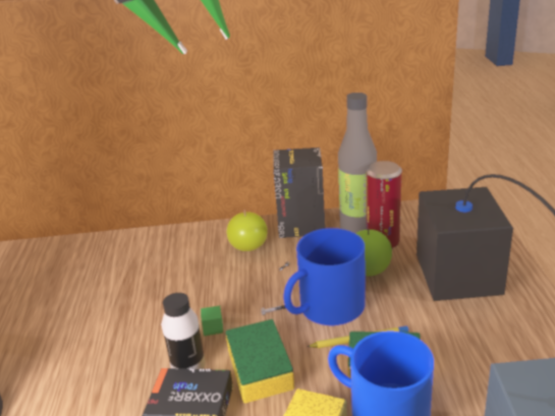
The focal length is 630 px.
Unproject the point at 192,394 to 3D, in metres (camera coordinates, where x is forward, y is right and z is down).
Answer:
(0.723, -0.094, 0.208)

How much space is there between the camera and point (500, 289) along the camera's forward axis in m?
0.86

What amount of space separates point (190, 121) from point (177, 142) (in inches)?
2.13

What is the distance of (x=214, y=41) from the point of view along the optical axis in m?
1.19

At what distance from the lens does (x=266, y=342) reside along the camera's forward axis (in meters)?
0.78

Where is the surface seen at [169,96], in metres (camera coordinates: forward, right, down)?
(1.243, -0.207, -0.216)

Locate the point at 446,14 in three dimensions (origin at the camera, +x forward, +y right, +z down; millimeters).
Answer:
(1194, 325, -373)

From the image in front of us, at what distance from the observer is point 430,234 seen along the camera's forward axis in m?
0.85

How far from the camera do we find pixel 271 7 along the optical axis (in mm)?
1169

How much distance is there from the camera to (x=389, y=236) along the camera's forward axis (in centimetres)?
96.3

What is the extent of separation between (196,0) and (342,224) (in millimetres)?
492

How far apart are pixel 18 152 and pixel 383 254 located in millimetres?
778

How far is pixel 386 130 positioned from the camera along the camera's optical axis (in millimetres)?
1309

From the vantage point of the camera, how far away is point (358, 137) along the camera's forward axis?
0.94 m

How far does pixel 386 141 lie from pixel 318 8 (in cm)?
31.5

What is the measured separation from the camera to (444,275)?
0.84 m
